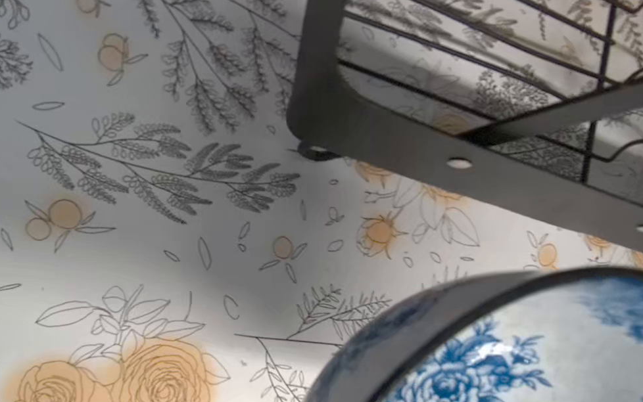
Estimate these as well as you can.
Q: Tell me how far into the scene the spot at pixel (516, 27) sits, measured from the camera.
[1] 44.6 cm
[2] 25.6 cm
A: [2]
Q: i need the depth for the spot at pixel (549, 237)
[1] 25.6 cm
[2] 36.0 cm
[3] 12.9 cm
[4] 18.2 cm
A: [1]
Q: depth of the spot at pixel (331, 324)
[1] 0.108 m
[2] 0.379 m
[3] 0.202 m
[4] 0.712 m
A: [3]
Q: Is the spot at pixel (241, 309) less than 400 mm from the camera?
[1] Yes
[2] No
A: [1]
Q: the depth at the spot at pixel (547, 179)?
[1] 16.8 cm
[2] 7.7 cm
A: [1]
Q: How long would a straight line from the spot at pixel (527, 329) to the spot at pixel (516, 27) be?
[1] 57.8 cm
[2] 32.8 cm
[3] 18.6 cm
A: [3]
